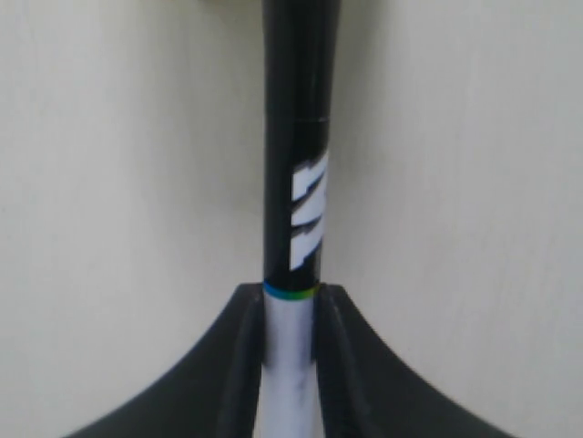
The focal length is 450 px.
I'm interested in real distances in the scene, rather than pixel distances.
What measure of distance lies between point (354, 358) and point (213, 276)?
0.283 ft

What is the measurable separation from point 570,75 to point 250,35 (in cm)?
8.9

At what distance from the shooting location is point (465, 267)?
0.459 feet

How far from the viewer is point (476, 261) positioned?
139mm

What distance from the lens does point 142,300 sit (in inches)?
6.58

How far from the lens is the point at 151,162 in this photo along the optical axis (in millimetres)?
152

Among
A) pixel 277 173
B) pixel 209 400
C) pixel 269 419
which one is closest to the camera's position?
pixel 209 400

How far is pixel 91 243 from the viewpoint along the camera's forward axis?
0.542 feet

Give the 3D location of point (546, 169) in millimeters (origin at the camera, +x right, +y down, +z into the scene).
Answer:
(72, -8, 128)

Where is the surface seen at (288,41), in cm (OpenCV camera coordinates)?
(0.0, -2.9, 8.3)

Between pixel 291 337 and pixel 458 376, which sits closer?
pixel 291 337

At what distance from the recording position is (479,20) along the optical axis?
122mm

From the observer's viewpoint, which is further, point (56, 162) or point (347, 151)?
point (56, 162)

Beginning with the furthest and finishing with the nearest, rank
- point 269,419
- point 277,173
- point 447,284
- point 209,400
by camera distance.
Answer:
point 447,284 > point 269,419 > point 277,173 > point 209,400

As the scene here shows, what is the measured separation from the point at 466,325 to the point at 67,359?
0.499 ft

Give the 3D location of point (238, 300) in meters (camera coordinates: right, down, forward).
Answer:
(-0.012, 0.024, 0.104)

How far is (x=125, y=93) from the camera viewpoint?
0.486 ft

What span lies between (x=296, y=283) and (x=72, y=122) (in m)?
0.103

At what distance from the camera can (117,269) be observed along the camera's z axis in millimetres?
166

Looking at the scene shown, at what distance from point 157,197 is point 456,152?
0.323ft

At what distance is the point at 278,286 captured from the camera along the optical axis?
10.3 centimetres

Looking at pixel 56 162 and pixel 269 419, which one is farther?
pixel 56 162
